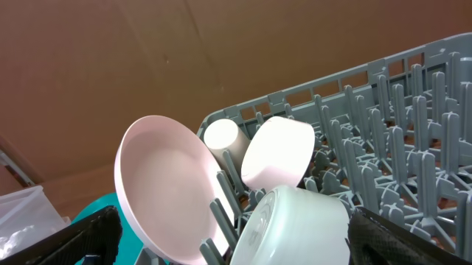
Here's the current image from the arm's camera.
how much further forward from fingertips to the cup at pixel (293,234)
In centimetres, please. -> 6.5
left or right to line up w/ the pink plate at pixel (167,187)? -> left
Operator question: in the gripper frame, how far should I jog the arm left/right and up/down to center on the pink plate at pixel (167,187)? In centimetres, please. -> left 8.4, then down 11.6
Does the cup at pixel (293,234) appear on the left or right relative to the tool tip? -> right
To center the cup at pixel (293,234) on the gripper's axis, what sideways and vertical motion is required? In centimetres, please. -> right 4.7, then down 8.1
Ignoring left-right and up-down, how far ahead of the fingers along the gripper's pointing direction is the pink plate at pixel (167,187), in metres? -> 0.170
